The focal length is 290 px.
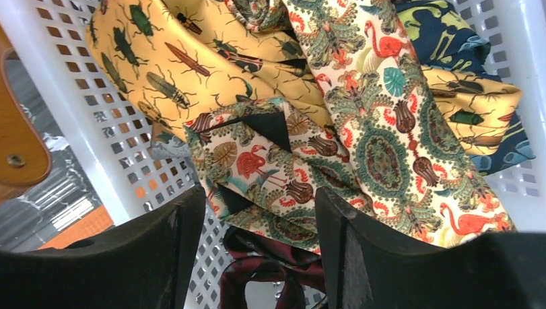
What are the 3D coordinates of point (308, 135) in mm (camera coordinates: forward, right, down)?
(159, 19, -10)

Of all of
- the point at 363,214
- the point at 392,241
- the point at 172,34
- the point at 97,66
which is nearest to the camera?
the point at 392,241

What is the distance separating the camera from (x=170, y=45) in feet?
0.474

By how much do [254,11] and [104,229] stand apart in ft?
0.740

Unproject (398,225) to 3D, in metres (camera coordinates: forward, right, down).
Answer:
(0.158, 0.068, 0.039)

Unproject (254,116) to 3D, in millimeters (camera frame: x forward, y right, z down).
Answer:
(155, -10, -20)

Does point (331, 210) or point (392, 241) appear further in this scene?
point (331, 210)

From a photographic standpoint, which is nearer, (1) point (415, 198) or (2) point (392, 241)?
(2) point (392, 241)

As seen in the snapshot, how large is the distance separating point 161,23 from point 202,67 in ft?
0.090

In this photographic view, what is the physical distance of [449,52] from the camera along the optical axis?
0.172 meters

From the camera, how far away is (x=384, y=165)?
156mm

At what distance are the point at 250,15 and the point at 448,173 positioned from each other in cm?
13.9

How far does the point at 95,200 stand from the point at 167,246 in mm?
209

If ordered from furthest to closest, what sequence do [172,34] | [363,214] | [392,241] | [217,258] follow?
[217,258] > [172,34] > [363,214] > [392,241]

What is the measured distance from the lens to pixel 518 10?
0.512 feet

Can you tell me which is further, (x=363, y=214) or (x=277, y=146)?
(x=277, y=146)

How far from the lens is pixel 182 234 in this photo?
0.364 ft

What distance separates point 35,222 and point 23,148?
209 millimetres

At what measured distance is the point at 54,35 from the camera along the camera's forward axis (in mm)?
168

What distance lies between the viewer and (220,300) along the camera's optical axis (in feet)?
0.713

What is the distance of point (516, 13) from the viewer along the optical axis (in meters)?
0.158

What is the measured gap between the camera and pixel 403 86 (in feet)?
0.493

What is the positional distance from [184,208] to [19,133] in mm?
79
